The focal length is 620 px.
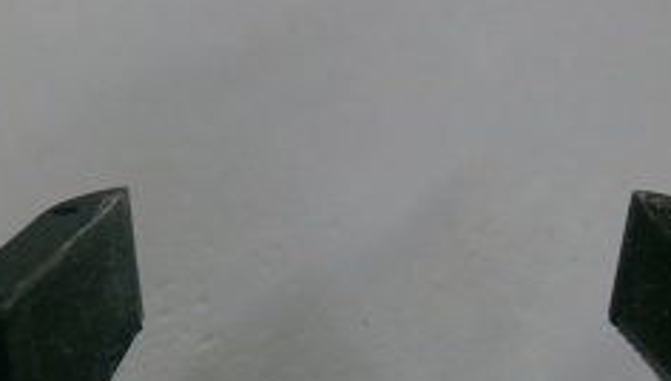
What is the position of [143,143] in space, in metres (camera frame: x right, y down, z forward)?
(-0.051, -0.012, 0.165)

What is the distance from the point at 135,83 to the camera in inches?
6.82

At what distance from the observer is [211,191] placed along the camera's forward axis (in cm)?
15.9

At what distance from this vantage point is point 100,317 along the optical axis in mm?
87

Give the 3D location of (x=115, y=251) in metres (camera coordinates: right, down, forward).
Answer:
(-0.033, 0.009, 0.093)

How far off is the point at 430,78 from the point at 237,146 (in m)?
0.059

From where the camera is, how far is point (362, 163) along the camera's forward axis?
16.6 cm

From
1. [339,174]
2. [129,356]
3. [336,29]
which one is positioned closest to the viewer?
[129,356]

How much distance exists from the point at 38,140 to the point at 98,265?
9.0 cm

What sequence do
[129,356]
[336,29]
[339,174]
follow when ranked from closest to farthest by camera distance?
[129,356] < [339,174] < [336,29]

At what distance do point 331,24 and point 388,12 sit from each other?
0.018 meters

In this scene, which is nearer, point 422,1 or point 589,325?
point 589,325

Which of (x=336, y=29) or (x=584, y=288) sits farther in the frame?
(x=336, y=29)

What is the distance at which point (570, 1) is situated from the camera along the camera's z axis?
0.651 feet

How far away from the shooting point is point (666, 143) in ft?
0.577

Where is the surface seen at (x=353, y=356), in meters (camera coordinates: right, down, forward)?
(0.004, 0.039, 0.141)

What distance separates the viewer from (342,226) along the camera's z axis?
0.157m

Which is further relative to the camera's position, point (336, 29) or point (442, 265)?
point (336, 29)

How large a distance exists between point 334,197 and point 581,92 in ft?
0.267

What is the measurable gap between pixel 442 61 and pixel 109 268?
0.124m

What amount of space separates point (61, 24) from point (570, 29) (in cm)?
15.1

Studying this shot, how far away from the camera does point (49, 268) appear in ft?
0.246

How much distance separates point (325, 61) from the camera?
181mm
